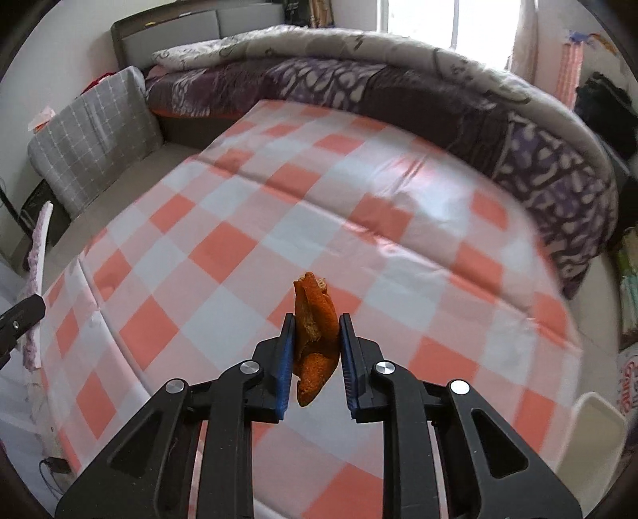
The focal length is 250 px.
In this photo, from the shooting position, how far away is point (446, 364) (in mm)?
163

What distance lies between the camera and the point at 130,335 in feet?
0.595

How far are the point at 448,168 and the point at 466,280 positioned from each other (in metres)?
0.194

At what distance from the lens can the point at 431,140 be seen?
35.1 cm

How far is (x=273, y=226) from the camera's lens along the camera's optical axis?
0.250 m

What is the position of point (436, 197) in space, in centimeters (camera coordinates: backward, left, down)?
(-26.4, -13.9, -7.6)

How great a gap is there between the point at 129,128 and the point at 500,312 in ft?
4.818

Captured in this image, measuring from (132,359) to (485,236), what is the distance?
388 mm

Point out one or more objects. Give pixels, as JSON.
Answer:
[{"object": "white bin", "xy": [594, 439]}, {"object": "foam strip", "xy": [38, 260]}]

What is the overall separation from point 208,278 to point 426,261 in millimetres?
208

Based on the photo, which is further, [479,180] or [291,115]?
[291,115]

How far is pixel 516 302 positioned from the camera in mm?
184

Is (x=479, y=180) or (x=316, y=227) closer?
(x=316, y=227)

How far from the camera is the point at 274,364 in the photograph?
8.0 cm

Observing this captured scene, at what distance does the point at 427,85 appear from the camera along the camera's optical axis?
12.88 inches

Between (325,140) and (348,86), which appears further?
(348,86)

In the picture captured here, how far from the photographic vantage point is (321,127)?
1.229 feet

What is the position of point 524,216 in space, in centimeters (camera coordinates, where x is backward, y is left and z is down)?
(-26.9, -30.7, -6.7)
